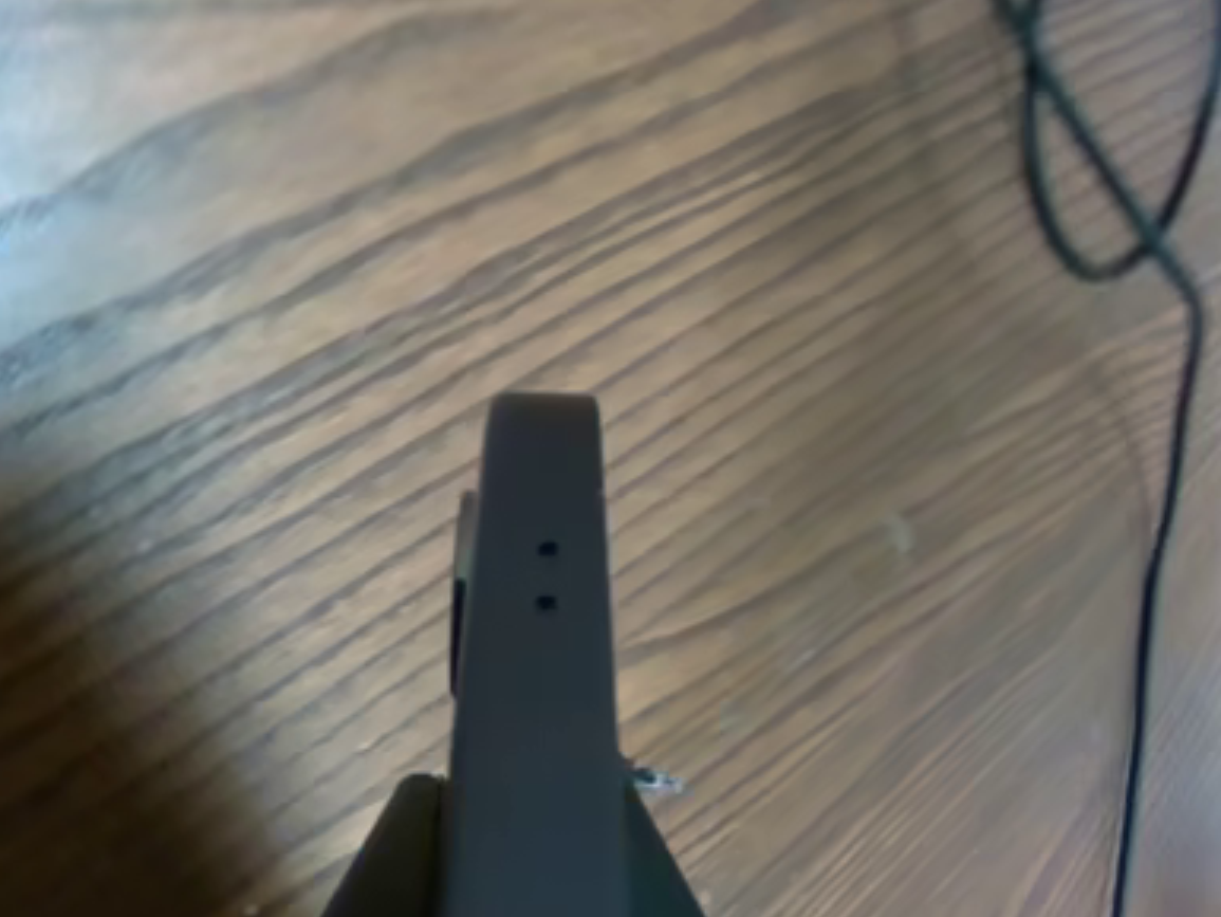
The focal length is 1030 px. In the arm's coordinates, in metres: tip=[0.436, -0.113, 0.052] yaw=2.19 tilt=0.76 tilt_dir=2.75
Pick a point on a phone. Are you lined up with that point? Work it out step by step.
Phone: at (537, 686)
Going straight down, the gripper lands at: (176, 671)
Error right in the picture ≈ -0.001 m
Error up in the picture ≈ 0.016 m
Picture right, in the arm's axes = (cos(yaw), sin(yaw)) = (cos(2.19), sin(2.19)) = (-0.580, 0.814)
Picture up, in the arm's axes = (-sin(yaw), cos(yaw)) = (-0.814, -0.580)
Move = error right × picture right + error up × picture up = -0.001 × (-0.580, 0.814) + 0.016 × (-0.814, -0.580) = (-0.012, -0.010) m
Goal = tip + move = (0.436, -0.113) + (-0.012, -0.010) = (0.424, -0.123) m
Distance to move = √((-0.012)² + (-0.010)²) = 0.016 m
Lined up (within 0.02 m)? 0.016 < 0.02, so yes
